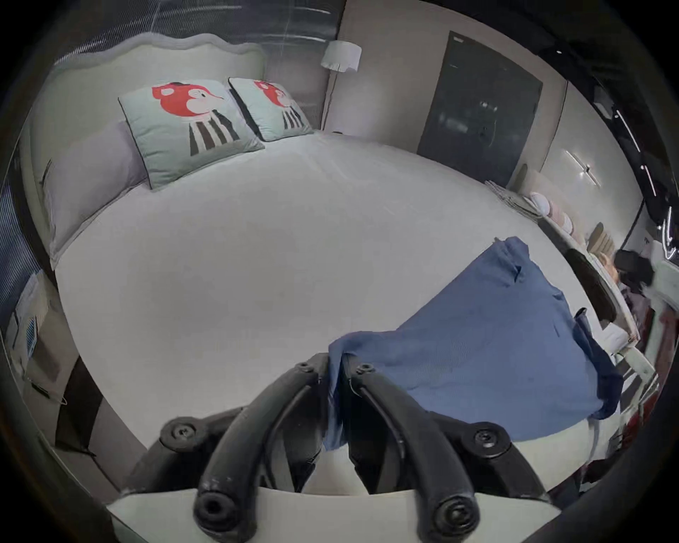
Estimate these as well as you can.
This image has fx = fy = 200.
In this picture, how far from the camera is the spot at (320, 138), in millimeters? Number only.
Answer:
883
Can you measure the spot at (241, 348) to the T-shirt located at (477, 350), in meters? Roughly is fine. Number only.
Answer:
0.23
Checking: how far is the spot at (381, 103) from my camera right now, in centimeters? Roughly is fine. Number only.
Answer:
195
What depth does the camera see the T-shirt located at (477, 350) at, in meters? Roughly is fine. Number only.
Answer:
0.17
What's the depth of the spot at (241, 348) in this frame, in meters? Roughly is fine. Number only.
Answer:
0.15
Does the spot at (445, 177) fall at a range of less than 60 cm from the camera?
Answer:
No
